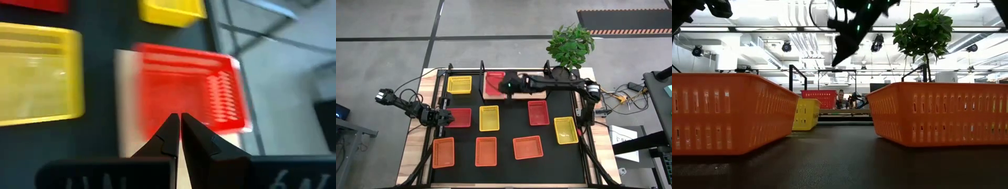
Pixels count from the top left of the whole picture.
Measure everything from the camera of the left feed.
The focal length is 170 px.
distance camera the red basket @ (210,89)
0.287 m.

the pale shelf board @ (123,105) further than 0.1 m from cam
Yes.

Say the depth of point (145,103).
0.245 m.

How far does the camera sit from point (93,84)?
0.262 m.

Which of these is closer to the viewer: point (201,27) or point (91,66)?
Point (91,66).

